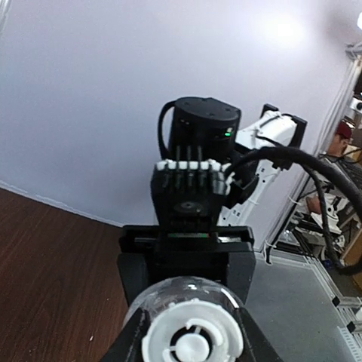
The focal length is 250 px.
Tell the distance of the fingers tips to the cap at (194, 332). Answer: ~1.0 inches
